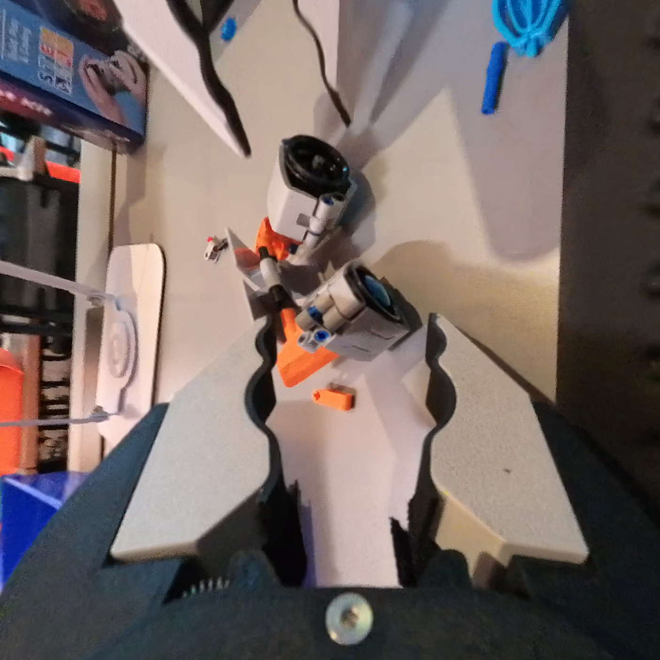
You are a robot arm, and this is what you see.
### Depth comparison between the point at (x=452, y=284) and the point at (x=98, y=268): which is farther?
point at (x=98, y=268)

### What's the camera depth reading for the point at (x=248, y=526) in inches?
2.6

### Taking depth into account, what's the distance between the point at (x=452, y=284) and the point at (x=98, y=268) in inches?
20.7

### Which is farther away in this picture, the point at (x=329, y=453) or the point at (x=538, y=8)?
point at (x=329, y=453)

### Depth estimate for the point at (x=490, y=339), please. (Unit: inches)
5.7

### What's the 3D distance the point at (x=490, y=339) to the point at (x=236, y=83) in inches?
10.8

